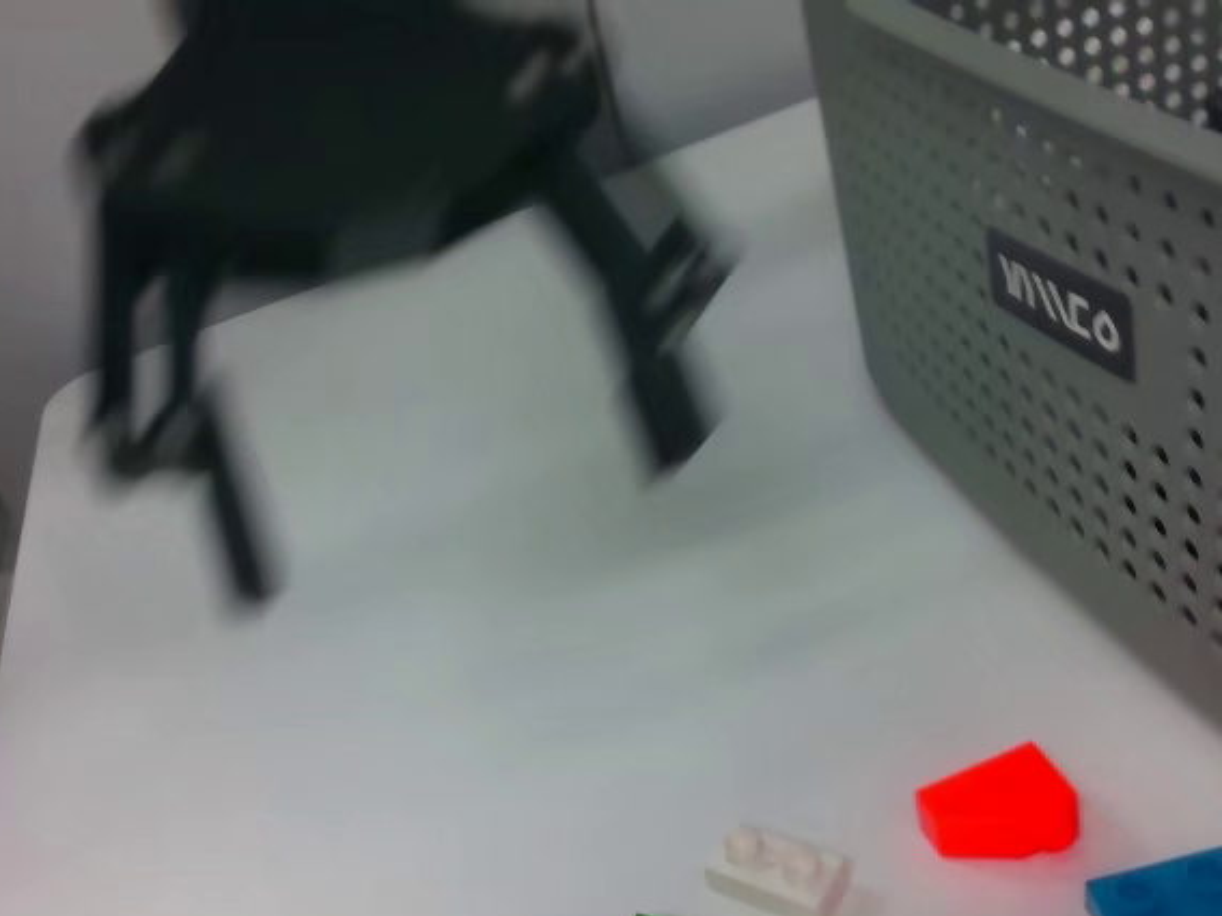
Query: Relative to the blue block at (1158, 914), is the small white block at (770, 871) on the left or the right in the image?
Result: left
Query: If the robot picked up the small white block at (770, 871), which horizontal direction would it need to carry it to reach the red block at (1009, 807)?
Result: right
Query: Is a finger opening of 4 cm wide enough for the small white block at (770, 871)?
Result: yes
